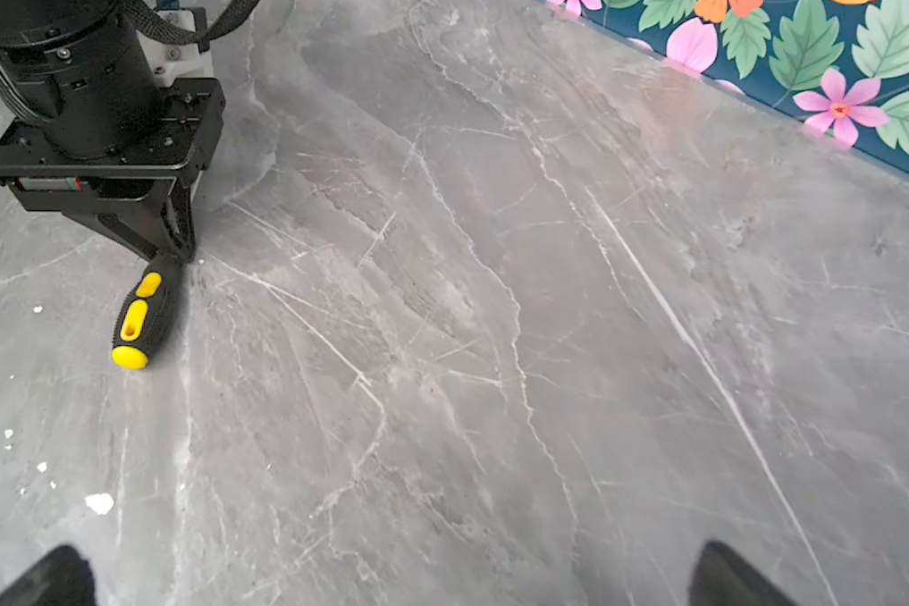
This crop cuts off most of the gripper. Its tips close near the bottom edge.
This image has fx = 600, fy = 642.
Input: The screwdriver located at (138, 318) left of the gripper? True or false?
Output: True.
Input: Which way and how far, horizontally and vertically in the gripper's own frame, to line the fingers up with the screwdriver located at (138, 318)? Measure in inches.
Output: Left: 5.0 inches, then down: 3.8 inches.
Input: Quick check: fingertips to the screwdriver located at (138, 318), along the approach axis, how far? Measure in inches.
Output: ~8.1 inches.
